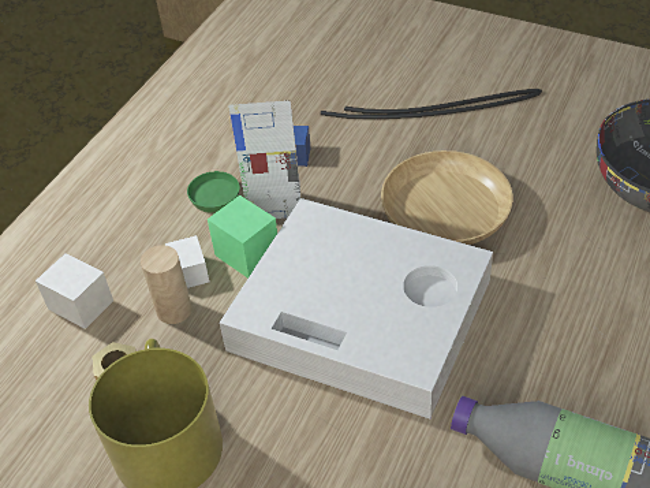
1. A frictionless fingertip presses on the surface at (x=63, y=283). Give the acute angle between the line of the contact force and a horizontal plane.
About 90 deg
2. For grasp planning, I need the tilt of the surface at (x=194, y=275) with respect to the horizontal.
About 90 deg
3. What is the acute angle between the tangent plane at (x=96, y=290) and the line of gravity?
About 1 deg
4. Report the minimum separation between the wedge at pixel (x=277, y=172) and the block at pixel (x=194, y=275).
About 7 cm
